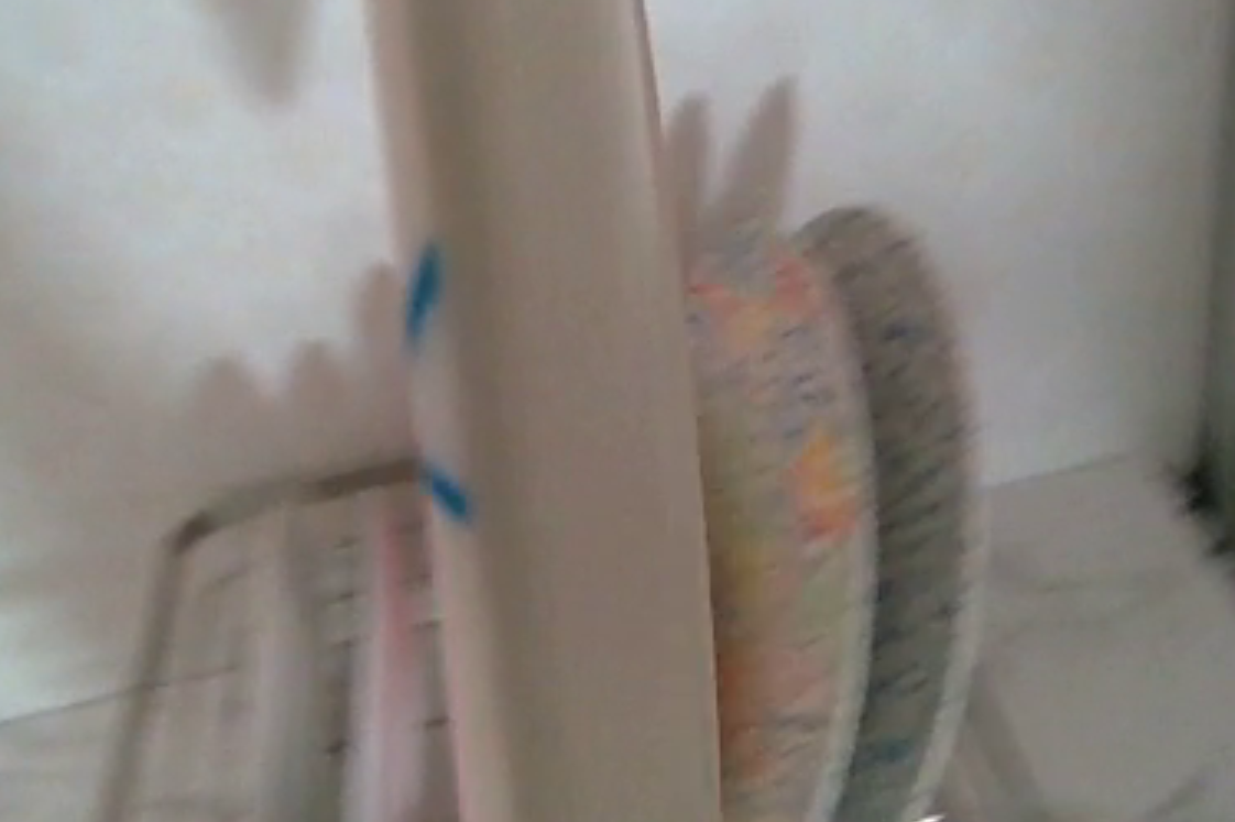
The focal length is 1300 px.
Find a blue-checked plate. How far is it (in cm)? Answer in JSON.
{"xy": [929, 503], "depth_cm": 35.6}
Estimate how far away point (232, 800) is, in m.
0.599
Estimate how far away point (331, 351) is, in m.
0.553
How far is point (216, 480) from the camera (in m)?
0.587
